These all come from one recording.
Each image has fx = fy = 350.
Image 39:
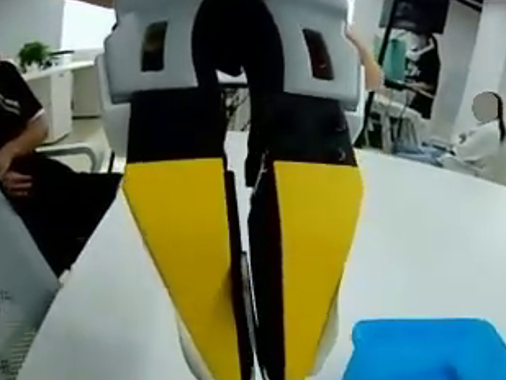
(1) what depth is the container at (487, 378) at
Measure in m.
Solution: The camera sees the container at (487, 378) at a depth of 0.18m.
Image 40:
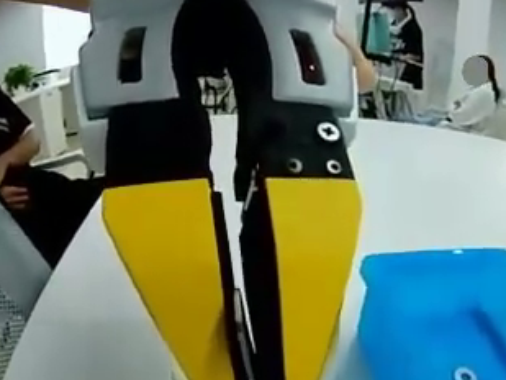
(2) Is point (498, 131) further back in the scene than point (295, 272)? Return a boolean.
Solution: True
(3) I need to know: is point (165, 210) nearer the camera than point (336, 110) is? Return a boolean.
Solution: True
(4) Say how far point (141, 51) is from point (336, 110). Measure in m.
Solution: The vector from point (141, 51) to point (336, 110) has a length of 0.05m.
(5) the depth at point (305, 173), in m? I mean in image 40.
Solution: From the lens, point (305, 173) is about 0.07m away.
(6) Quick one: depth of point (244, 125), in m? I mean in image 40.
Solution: Point (244, 125) lies at roughly 0.08m from the camera.
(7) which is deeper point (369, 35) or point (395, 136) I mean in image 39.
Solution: Between point (395, 136) and point (369, 35), the one that lies farther from the camera is point (369, 35).
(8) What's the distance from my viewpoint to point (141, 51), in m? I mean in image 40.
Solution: The z-distance from the camera to point (141, 51) is 0.08m.
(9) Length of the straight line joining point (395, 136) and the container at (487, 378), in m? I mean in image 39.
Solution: The straight-line distance between point (395, 136) and the container at (487, 378) is 2.36m.
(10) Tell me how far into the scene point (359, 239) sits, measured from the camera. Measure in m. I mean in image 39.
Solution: The distance from the camera to point (359, 239) is 0.40m.
